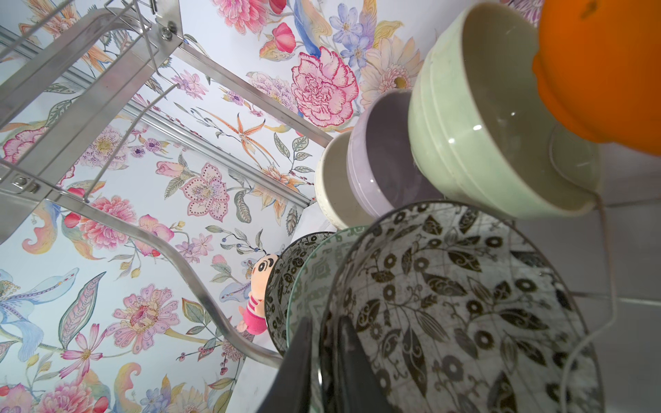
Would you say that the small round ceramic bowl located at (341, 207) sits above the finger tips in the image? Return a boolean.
true
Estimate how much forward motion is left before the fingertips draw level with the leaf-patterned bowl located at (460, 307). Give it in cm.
2.7 centimeters
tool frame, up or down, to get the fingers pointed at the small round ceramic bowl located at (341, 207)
down
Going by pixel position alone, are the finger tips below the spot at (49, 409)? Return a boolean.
false
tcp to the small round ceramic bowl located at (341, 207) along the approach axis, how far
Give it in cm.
13.8 centimeters
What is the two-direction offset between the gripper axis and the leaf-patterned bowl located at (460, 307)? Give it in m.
0.079 meters to the right, 0.024 meters down
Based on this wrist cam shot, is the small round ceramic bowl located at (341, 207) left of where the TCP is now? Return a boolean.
false
